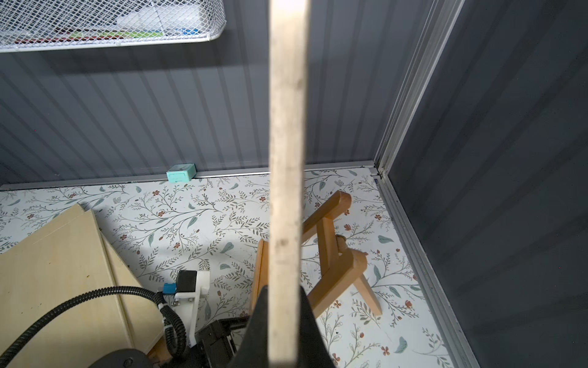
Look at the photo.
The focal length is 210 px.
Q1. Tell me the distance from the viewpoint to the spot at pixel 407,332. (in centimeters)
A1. 35.3 cm

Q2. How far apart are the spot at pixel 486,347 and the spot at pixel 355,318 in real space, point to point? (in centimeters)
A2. 21.4 cm

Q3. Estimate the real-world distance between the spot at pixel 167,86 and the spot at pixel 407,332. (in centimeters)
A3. 64.6 cm

